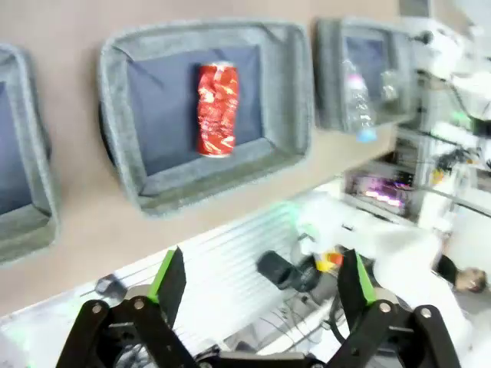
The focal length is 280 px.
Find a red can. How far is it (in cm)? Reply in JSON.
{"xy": [218, 109], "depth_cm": 35.6}
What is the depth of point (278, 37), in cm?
38.1
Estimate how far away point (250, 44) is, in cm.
38.5
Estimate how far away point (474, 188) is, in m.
2.006
